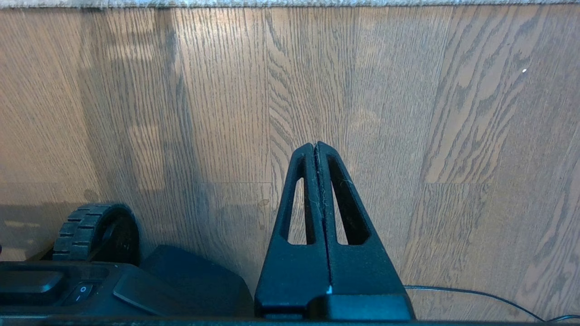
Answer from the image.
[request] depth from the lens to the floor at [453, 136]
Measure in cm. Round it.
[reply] 45cm
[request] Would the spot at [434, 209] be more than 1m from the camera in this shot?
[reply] nope
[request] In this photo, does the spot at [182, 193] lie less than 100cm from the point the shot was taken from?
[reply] yep
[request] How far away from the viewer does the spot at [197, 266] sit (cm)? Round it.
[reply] 53cm
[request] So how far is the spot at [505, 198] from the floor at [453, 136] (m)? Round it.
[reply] 0.16m
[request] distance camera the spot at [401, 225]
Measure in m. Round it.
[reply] 0.52m
